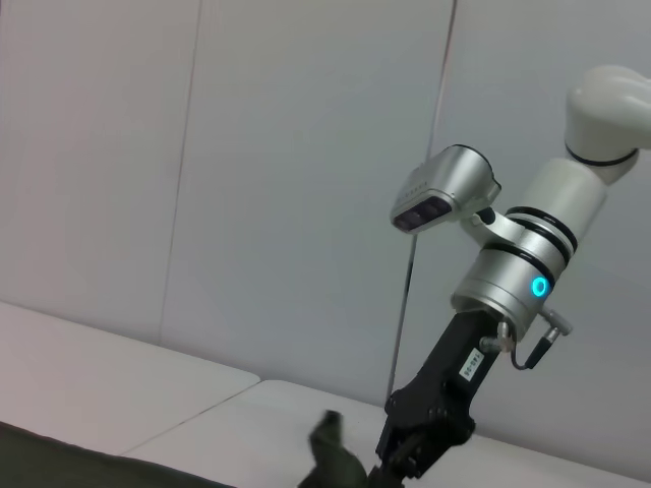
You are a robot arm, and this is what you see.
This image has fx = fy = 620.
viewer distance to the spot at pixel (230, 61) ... 906 mm
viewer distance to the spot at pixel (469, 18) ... 794 mm
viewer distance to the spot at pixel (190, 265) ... 947 mm
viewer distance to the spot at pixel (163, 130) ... 949 mm
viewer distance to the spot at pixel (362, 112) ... 846 mm
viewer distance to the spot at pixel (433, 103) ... 813 mm
